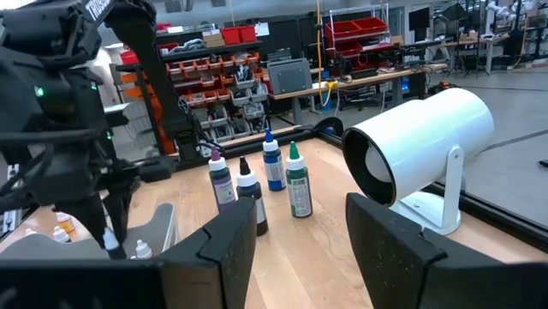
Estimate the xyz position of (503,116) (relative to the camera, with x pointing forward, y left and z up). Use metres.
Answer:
(3.123, -2.593, 0.446)

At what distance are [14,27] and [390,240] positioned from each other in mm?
371

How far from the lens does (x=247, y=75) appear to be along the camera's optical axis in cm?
229.0

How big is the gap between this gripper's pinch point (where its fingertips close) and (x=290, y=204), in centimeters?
33.7

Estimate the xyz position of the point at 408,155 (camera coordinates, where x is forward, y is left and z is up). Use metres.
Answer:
(0.294, -0.141, 0.000)

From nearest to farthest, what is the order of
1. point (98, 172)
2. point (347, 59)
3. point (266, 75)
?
1. point (98, 172)
2. point (266, 75)
3. point (347, 59)

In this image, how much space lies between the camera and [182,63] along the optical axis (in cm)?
222.8

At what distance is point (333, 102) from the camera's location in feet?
11.706

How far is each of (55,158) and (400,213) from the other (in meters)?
0.413

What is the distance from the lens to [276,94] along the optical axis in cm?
237.8

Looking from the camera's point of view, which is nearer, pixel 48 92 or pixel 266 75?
pixel 48 92

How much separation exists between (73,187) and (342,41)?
3391 millimetres

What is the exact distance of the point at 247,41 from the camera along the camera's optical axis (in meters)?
2.276

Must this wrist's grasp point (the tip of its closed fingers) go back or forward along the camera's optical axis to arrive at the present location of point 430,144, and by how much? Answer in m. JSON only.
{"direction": "forward", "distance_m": 0.191}

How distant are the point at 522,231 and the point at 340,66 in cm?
293.3

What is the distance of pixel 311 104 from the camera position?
139.16 inches

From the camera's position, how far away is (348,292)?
29.0cm

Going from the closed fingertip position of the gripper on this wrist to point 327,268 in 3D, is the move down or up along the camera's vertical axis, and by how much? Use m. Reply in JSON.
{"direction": "down", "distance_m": 0.114}

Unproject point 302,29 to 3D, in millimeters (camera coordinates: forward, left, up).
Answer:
(3601, -356, 1637)

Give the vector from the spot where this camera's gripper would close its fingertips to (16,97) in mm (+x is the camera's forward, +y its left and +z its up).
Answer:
(115, 222, 66)

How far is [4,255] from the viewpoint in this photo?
0.326 metres

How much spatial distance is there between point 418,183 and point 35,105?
377 millimetres

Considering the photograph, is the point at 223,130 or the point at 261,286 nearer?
the point at 261,286

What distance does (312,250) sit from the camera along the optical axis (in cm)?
36.1

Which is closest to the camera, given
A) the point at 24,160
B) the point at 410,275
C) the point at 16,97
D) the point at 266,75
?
the point at 410,275

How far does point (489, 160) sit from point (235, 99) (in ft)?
6.997

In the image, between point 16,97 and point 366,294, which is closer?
point 16,97
